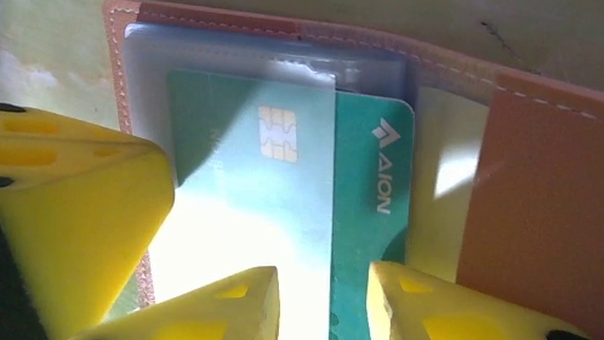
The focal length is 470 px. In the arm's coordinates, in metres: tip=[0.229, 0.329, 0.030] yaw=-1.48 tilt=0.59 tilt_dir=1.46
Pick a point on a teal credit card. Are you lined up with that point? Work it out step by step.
Teal credit card: at (376, 125)
Where the gripper would land: (338, 272)
Gap right in the image ≈ 0.007 m
Gap up in the image ≈ 0.033 m
Image right, in the arm's axes = (cos(yaw), sin(yaw)) = (cos(-1.48), sin(-1.48)) = (0.091, -0.996)
Image up, in the arm's axes = (-sin(yaw), cos(yaw)) = (0.996, 0.091)
Move = gap right × image right + gap up × image up = 0.007 × (0.091, -0.996) + 0.033 × (0.996, 0.091) = (0.034, -0.004) m
New position = tip + move = (0.229, 0.329) + (0.034, -0.004) = (0.263, 0.325) m
Distance to move = √(0.034² + (-0.004)²) = 0.034 m
Lined up (within 0.02 m)? 0.034 ≥ 0.02, so no
